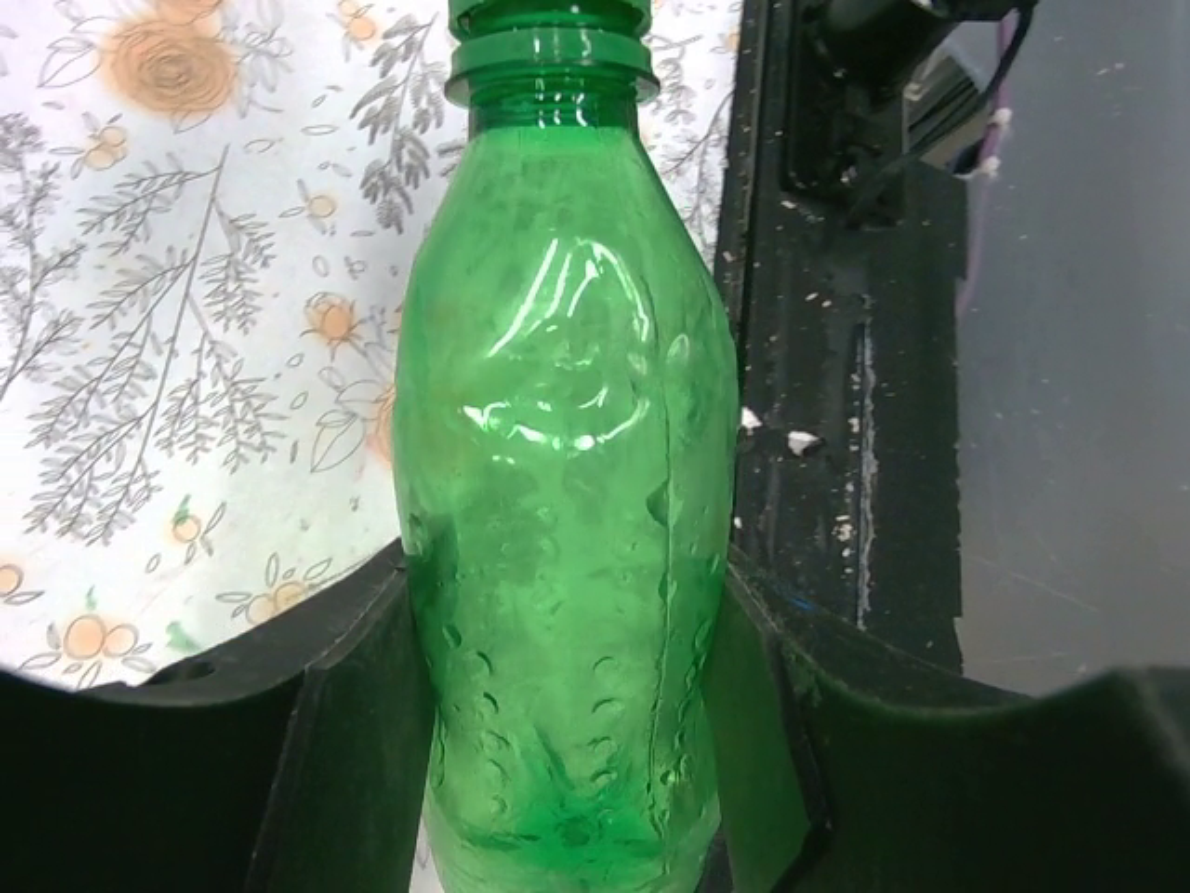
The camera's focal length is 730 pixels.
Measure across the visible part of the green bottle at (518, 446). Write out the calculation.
Actual size ≈ 5.0 cm
Endpoints: (395, 446), (733, 446)
Apparent size = 733 − 395 = 338 px
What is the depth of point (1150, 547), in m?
0.381
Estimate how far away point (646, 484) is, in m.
0.099
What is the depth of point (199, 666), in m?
0.077
